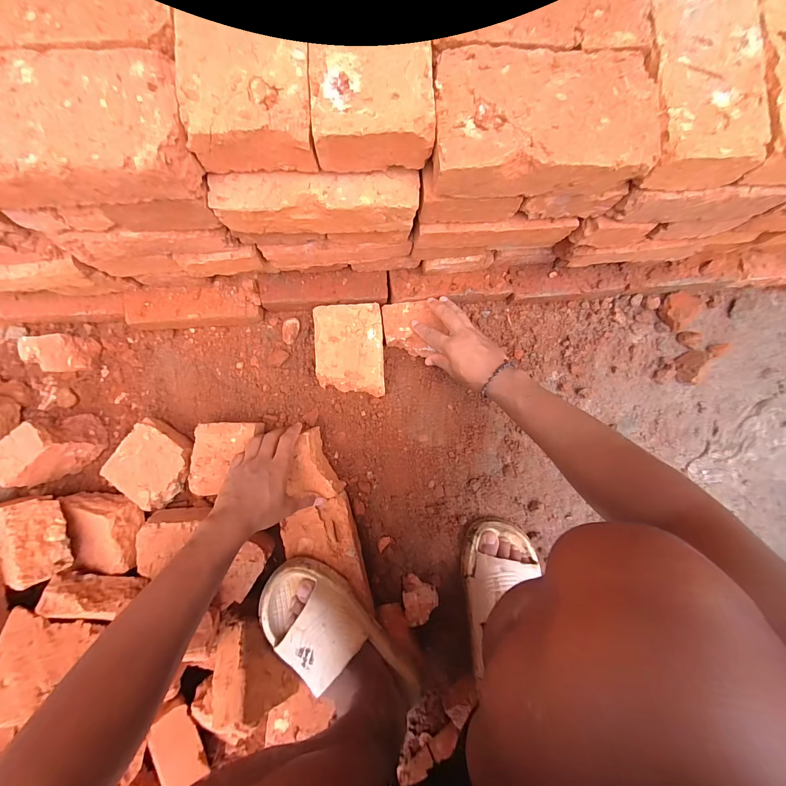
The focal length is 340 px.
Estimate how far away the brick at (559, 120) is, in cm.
30.2
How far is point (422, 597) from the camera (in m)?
0.498
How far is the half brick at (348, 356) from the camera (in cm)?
53.8
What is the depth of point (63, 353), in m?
0.506
